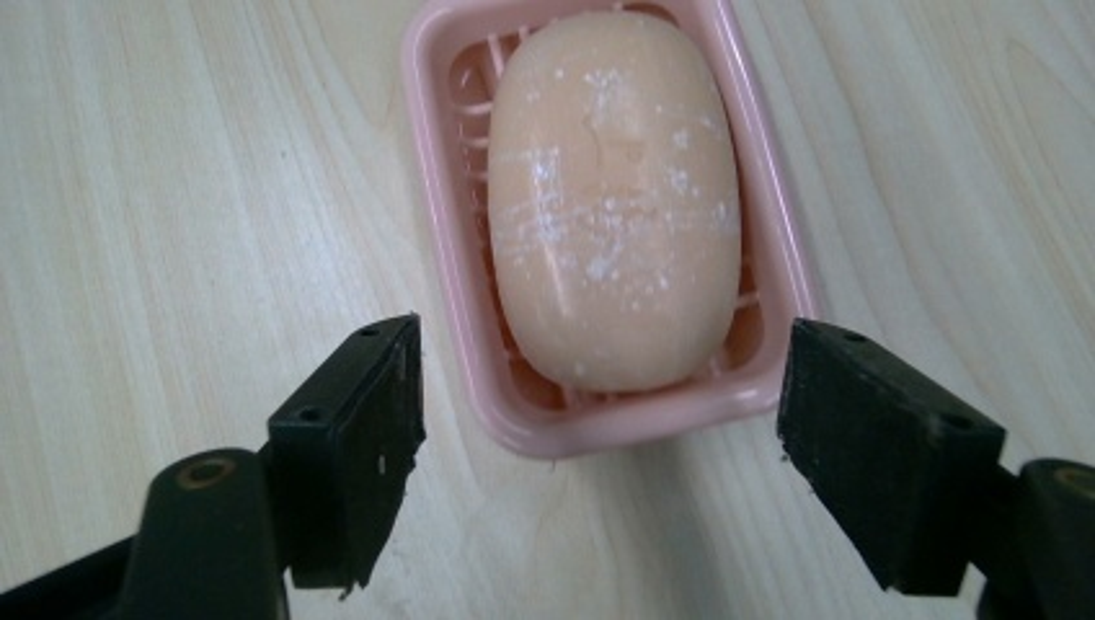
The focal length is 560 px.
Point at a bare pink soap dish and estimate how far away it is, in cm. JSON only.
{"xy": [548, 419], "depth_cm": 13.3}
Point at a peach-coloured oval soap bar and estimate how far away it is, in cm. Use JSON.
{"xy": [613, 179], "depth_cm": 12.4}
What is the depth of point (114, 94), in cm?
18.3
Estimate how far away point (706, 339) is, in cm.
12.6
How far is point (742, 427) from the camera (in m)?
0.159
